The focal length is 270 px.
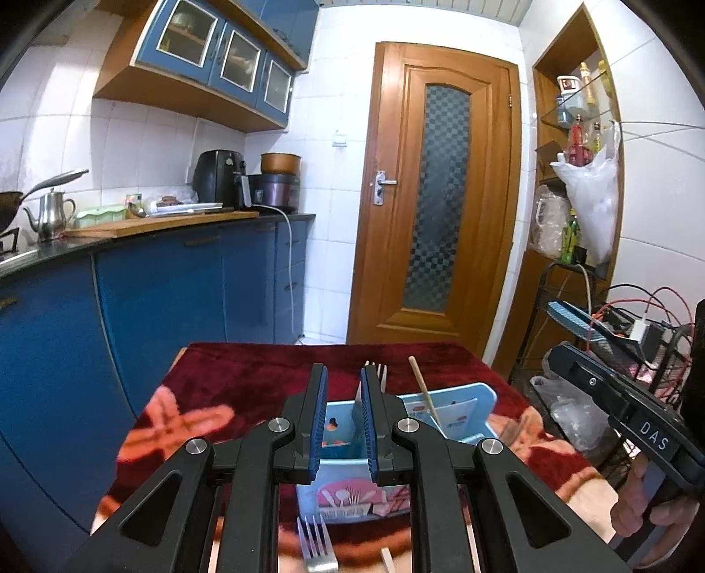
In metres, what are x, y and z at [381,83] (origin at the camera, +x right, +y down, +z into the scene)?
(0.186, -1.155, 1.089)

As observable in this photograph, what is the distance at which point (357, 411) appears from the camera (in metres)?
0.212

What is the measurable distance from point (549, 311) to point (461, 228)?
90.9cm

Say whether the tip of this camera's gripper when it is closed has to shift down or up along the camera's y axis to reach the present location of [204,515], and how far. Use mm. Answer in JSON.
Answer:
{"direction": "down", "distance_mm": 20}

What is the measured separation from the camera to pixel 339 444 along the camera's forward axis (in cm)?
22.0

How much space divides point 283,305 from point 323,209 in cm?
58.6

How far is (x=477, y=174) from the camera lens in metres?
1.193

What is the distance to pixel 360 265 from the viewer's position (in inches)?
57.29

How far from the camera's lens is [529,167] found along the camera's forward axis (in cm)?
109.9

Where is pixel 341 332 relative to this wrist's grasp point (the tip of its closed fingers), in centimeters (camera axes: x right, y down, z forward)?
(-3.4, 15.8, 156.2)

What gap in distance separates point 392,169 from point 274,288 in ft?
2.741

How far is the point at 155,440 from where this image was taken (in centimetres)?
22.4

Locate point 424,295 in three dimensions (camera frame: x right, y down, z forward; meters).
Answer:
(0.429, -0.036, 1.451)

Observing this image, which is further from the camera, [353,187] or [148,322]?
[353,187]

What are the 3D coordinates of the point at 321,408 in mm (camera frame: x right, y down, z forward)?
(-9, 39, 93)

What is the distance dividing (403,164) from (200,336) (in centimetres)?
119.4

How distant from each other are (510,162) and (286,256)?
130.9 centimetres

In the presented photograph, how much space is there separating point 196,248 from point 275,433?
30.37 inches

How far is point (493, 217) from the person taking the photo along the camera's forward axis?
124.7cm

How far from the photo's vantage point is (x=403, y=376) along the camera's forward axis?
427 mm

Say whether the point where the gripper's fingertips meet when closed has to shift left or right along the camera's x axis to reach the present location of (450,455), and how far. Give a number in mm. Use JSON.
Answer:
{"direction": "right", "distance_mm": 30}

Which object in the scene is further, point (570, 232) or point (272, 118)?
point (272, 118)

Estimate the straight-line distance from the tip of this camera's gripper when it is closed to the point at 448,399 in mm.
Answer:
156

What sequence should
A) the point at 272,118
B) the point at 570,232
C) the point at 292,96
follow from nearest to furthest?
the point at 570,232 < the point at 272,118 < the point at 292,96

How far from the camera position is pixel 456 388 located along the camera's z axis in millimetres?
236

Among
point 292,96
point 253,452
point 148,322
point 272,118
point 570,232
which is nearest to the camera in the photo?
point 253,452
